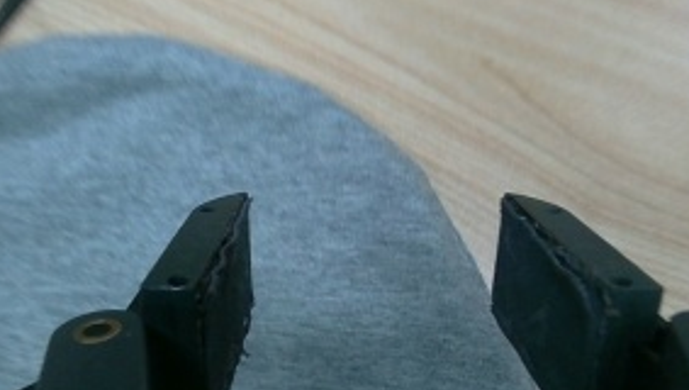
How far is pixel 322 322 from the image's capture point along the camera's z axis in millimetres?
135

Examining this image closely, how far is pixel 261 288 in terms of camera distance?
0.139 m

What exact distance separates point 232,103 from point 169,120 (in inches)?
0.73

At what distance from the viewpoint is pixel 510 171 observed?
152 millimetres

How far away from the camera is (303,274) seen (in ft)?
0.456

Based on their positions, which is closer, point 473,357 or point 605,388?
point 605,388

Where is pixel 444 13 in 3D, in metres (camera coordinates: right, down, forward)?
(0.031, -0.057, 0.169)

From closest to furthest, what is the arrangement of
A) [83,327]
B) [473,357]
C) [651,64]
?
[83,327] → [473,357] → [651,64]

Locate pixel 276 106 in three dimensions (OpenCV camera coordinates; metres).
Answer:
(-0.019, -0.025, 0.147)

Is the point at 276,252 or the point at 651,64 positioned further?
the point at 651,64

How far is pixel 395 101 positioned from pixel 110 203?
0.087 metres

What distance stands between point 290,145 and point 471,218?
5.4cm

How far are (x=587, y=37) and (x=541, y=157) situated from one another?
0.044m

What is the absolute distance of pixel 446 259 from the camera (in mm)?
136

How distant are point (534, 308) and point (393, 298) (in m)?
0.053

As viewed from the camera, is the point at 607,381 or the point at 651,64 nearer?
the point at 607,381

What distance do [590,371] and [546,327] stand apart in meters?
0.011

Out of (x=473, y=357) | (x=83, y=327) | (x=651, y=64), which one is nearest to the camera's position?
(x=83, y=327)

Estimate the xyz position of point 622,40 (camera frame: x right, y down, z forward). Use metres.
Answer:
(0.086, -0.048, 0.166)

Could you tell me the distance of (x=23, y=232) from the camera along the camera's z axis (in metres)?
0.141

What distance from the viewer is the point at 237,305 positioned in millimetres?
87

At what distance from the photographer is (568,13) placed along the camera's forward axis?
0.553ft

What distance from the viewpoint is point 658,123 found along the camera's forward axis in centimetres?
15.7
